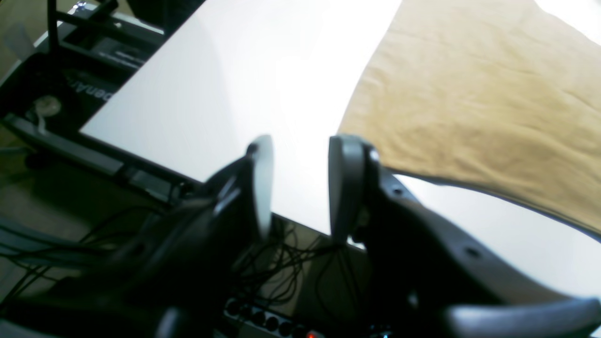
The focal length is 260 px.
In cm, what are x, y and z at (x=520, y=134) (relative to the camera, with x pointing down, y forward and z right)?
(-4.0, 26.7, 22.8)

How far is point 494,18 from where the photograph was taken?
345 mm

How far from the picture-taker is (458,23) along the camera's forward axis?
33.8 cm

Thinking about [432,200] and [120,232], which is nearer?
[432,200]

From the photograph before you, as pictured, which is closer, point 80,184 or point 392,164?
point 392,164

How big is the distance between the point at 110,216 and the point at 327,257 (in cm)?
91.6

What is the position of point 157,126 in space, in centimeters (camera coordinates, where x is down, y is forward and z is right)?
(-4.5, 25.6, -14.9)

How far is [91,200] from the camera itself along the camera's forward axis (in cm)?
108.9

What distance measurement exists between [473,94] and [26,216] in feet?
5.189

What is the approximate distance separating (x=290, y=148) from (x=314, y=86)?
8.4cm

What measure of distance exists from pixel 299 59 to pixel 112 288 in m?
0.295

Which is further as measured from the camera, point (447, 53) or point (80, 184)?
point (80, 184)

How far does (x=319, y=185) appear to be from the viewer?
0.233 m

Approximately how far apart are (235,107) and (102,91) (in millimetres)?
755

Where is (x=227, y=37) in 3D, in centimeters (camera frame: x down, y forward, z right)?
(-16.6, 31.3, -9.6)

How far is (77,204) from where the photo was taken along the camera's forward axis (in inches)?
42.50

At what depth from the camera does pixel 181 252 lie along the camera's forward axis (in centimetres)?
6.3

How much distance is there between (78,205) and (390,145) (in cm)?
135.1

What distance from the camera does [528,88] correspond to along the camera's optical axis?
0.974ft

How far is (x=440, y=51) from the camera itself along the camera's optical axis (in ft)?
1.029

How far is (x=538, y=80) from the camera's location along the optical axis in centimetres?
30.2
